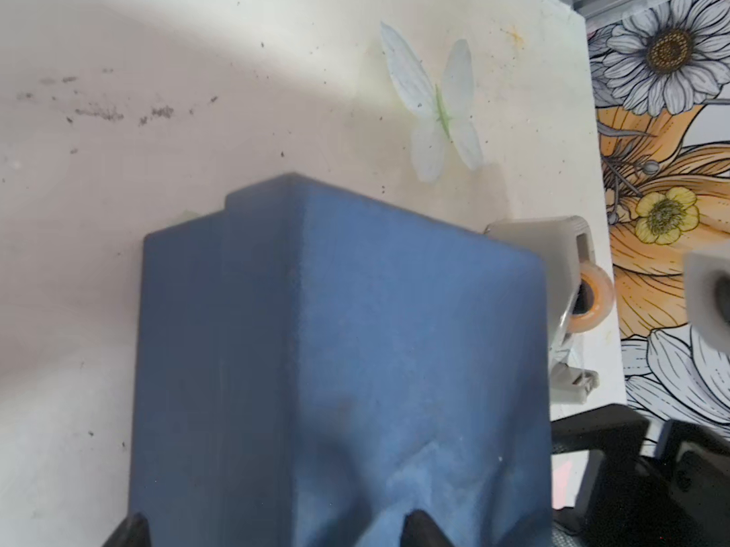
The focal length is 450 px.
How far does the camera sit from point [115, 87] in mm? Number only.
Answer:
134
Which one's further back, point [43, 341] or point [628, 186]?
Answer:
point [628, 186]
is point [11, 405] closer than 200mm to the camera
(Y/N)
Answer:
Y.
In this picture, how far from the camera is point [367, 466] in mm? Number only.
Answer:
99
Given point [394, 43] and point [101, 256], return the one closer to the camera.
Answer:
point [101, 256]
Distance between point [43, 341] and point [394, 43] please
I need it in mm. Number only.
Answer:
227
how far is it point [101, 256] to point [367, 466]
I need it in mm. Number only.
Answer:
96
